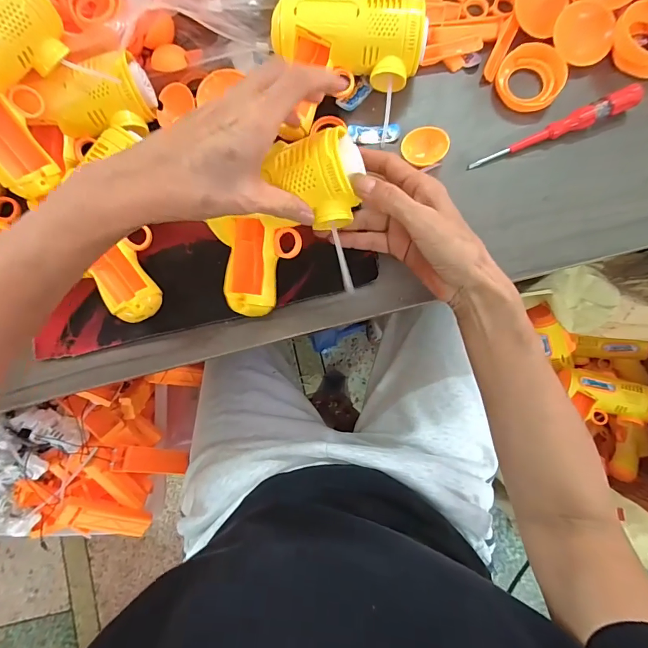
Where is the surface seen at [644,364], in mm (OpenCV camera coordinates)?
(550, 69, 673)

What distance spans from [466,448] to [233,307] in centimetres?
30.3

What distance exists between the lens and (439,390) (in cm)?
44.3

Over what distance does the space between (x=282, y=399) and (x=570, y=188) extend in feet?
1.298

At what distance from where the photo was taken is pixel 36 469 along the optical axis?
0.490m

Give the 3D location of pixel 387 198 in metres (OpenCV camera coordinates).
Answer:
(0.044, -0.087, 0.272)

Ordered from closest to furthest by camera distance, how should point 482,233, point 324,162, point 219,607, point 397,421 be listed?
1. point 219,607
2. point 324,162
3. point 482,233
4. point 397,421

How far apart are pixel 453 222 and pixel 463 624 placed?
243 millimetres

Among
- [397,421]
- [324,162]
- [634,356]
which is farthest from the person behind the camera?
[634,356]

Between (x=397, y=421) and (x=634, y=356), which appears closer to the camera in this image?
(x=397, y=421)

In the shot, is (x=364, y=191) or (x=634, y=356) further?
(x=634, y=356)

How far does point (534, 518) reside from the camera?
0.307m

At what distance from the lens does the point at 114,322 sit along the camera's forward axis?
0.361m

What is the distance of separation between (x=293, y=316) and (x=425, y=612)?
0.771ft

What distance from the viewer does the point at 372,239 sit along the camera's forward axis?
33.5 centimetres

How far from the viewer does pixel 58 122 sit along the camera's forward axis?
0.341 m

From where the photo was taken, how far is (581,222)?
14.07 inches

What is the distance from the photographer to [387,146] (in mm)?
371

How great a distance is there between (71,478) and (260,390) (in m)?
0.260

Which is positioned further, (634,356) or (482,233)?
(634,356)

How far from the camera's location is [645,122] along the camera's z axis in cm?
35.9

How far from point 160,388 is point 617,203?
0.584 metres

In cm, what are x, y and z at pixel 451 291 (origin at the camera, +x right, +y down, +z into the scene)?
(9.9, -2.5, 30.3)
